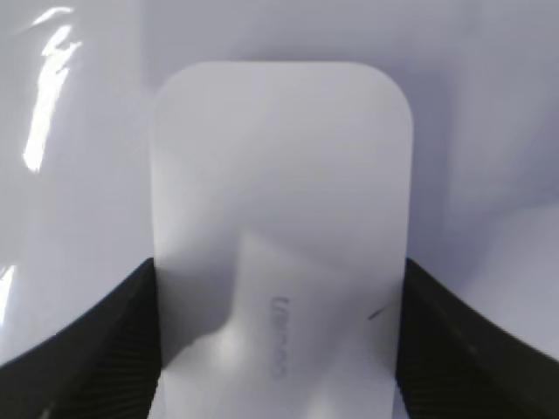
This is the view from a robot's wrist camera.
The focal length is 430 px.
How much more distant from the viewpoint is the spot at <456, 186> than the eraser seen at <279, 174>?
2.5 centimeters
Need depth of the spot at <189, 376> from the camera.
11.4 centimeters
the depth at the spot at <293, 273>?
10.7 centimeters
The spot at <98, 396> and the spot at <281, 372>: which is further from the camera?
the spot at <281, 372>
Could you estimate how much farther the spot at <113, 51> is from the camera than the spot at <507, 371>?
5.3 centimeters
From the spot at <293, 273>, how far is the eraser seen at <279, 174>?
2.5 centimeters
